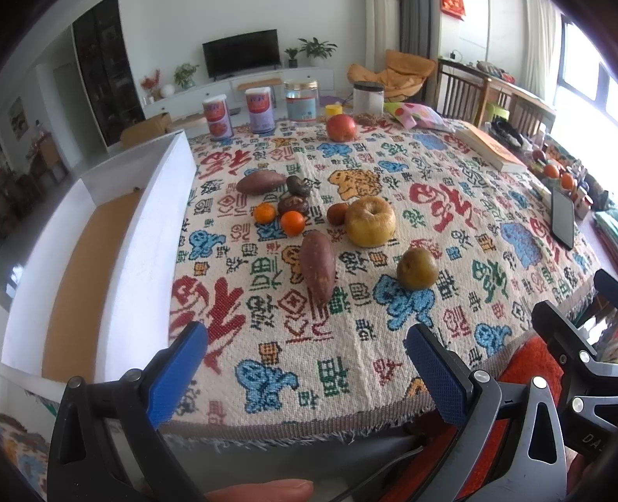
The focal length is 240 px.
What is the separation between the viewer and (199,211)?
0.374 metres

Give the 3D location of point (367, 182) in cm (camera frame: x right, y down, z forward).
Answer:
(10.2, -11.9, 39.6)

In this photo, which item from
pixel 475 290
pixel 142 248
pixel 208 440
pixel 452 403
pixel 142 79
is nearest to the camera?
pixel 452 403

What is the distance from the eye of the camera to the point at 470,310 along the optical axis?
23.5 cm

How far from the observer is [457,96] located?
62.40 inches

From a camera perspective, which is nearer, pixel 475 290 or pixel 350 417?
pixel 350 417

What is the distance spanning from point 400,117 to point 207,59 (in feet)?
8.967

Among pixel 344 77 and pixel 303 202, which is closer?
pixel 303 202

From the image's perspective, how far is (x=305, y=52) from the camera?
210.3 cm

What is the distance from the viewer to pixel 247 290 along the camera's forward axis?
273mm

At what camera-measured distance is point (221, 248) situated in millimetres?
317

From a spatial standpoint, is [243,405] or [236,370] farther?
[236,370]

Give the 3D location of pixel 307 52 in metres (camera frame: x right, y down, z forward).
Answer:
(-0.013, -2.298, 2.077)

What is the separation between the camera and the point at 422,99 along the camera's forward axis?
2053mm

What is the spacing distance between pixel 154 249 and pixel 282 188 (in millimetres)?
232

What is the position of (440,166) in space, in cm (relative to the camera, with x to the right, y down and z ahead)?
(27.7, -17.9, 43.4)

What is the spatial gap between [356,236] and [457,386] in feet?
0.756

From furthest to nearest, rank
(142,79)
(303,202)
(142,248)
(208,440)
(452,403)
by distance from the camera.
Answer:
(142,79)
(303,202)
(142,248)
(208,440)
(452,403)

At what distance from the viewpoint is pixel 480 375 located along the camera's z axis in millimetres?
62

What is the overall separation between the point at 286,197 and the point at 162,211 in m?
0.181

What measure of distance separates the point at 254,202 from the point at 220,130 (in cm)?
32.0

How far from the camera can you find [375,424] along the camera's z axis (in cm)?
18.2

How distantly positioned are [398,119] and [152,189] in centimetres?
60.9
